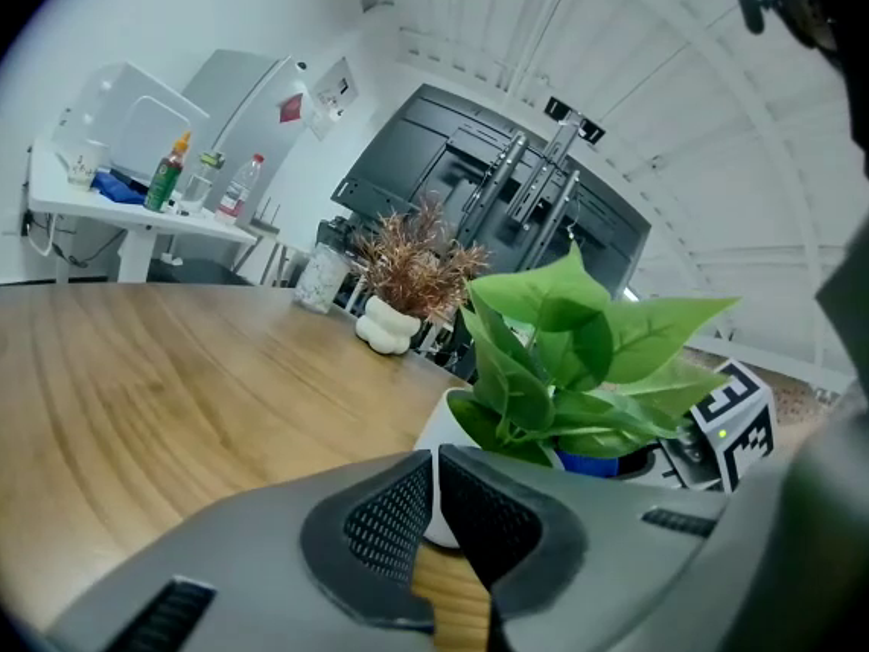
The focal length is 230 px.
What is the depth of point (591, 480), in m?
0.064
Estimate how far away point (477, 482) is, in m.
0.077
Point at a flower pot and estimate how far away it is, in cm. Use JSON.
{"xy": [388, 329], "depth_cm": 39.5}
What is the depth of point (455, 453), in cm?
9.6
